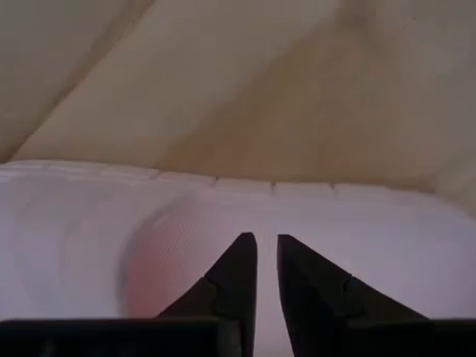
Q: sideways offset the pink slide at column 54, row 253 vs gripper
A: 9.8 centimeters to the left.
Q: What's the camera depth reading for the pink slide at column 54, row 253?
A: 16.5 centimeters.
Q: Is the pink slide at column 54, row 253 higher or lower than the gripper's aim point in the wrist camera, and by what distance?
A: 2.9 centimeters down.
